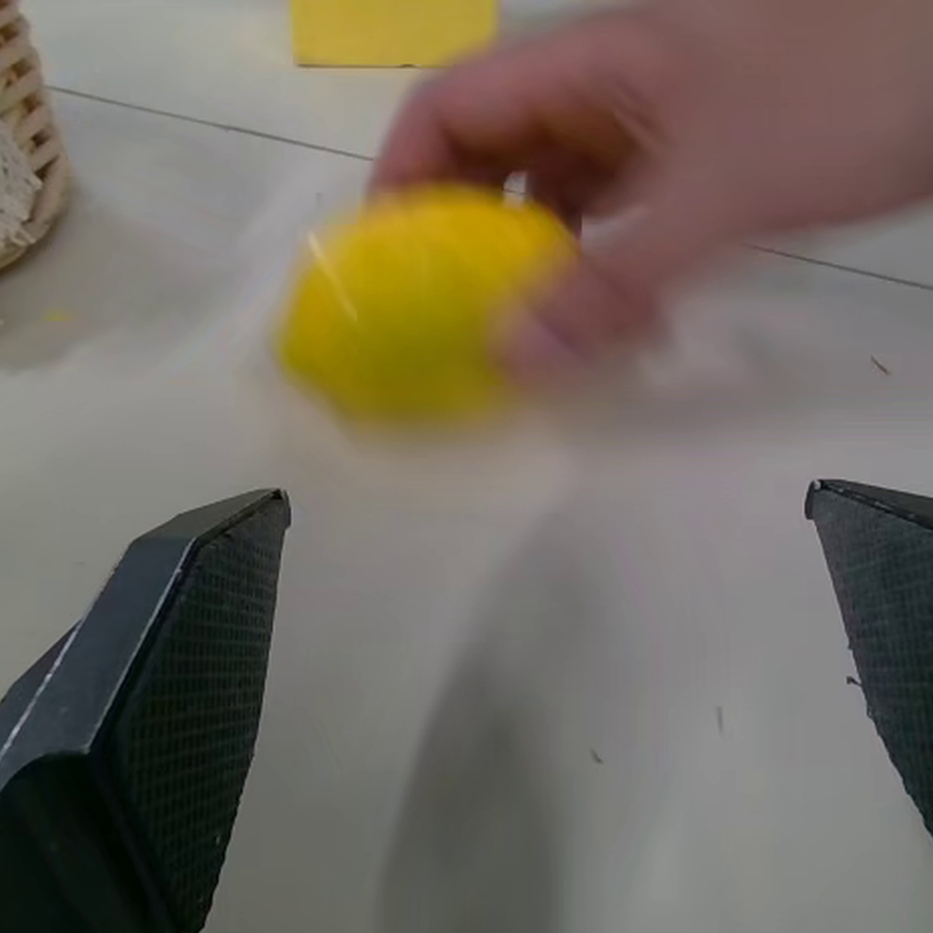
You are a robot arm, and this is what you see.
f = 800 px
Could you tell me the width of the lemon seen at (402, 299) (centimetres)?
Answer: 4.1 cm, roughly.
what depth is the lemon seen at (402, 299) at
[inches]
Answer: Its depth is about 6.0 in.
